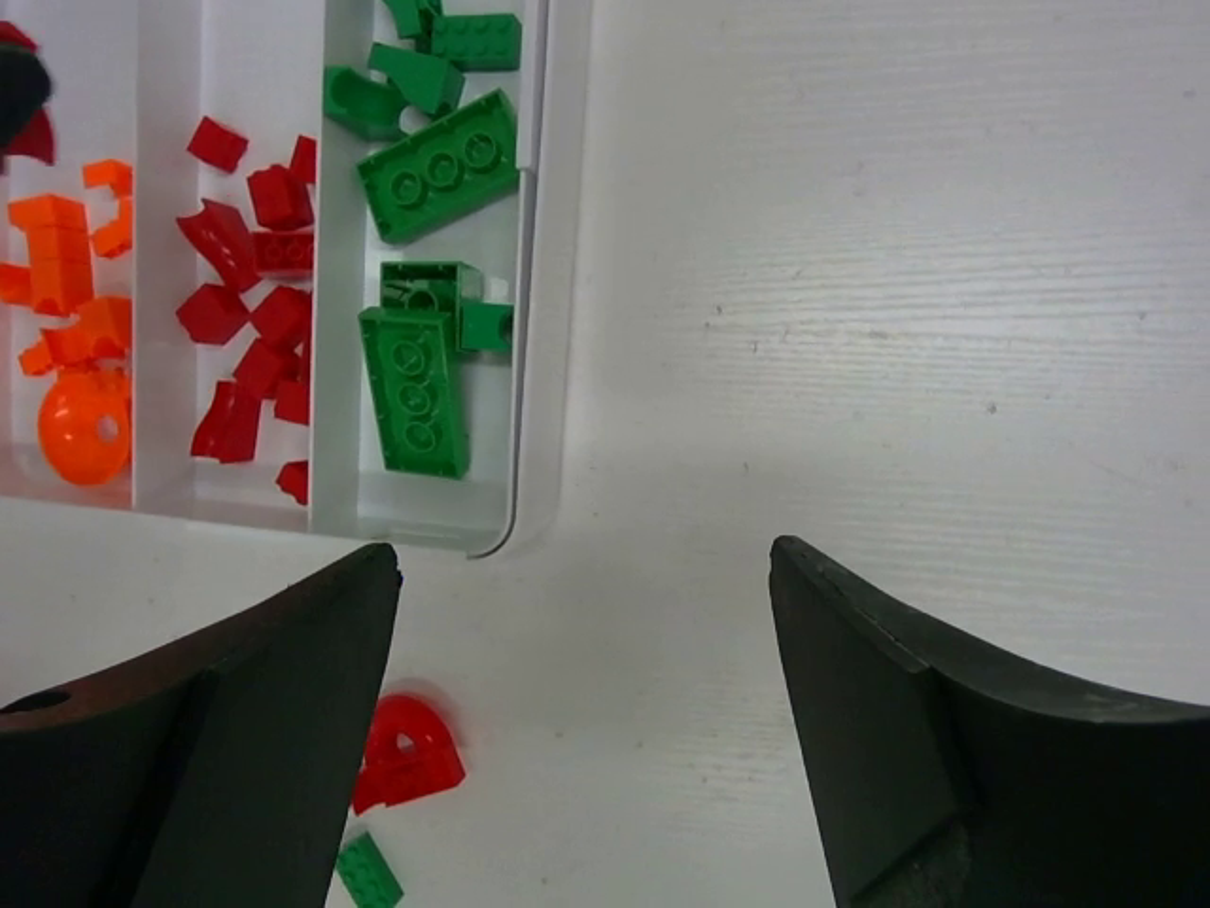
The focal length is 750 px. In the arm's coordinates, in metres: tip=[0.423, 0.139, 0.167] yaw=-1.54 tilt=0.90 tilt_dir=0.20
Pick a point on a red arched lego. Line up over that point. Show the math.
Red arched lego: pixel (397, 774)
Where the gripper would land: (673, 511)
Offset right in the image ≈ -0.109 m
Offset up in the image ≈ -0.104 m
Image right, in the arm's axes = (cos(yaw), sin(yaw)) = (cos(-1.54), sin(-1.54)) = (0.031, -1.000)
Image up, in the arm's axes = (-sin(yaw), cos(yaw)) = (1.000, 0.031)
Move = offset right * image right + offset up * image up = -0.109 * (0.031, -1.000) + (-0.104) * (1.000, 0.031) = (-0.107, 0.106) m
New position = tip + move = (0.423, 0.139) + (-0.107, 0.106) = (0.316, 0.245) m
Distance to move = sqrt((-0.107)^2 + 0.106^2) = 0.151 m
Lined up before moving (within 0.02 m)? 0.151 >= 0.02, so no
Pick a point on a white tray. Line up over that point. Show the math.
White tray: pixel (140, 67)
Where the gripper would land: (673, 511)
Offset right in the image ≈ -0.194 m
Offset up in the image ≈ 0.171 m
Image right, in the arm's axes = (cos(yaw), sin(yaw)) = (cos(-1.54), sin(-1.54)) = (0.031, -1.000)
Image up, in the arm's axes = (-sin(yaw), cos(yaw)) = (1.000, 0.031)
Move = offset right * image right + offset up * image up = -0.194 * (0.031, -1.000) + 0.171 * (1.000, 0.031) = (0.165, 0.199) m
New position = tip + move = (0.423, 0.139) + (0.165, 0.199) = (0.588, 0.338) m
Distance to move = sqrt(0.165^2 + 0.199^2) = 0.259 m
Lined up before moving (within 0.02 m)? 0.259 >= 0.02, so no
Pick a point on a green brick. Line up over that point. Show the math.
Green brick: pixel (450, 169)
Where the gripper would land: (673, 511)
Offset right in the image ≈ -0.078 m
Offset up in the image ≈ 0.128 m
Image right, in the arm's axes = (cos(yaw), sin(yaw)) = (cos(-1.54), sin(-1.54)) = (0.031, -1.000)
Image up, in the arm's axes = (-sin(yaw), cos(yaw)) = (1.000, 0.031)
Move = offset right * image right + offset up * image up = -0.078 * (0.031, -1.000) + 0.128 * (1.000, 0.031) = (0.126, 0.082) m
New position = tip + move = (0.423, 0.139) + (0.126, 0.082) = (0.549, 0.221) m
Distance to move = sqrt(0.126^2 + 0.082^2) = 0.150 m
Lined up before moving (within 0.02 m)? 0.150 >= 0.02, so no
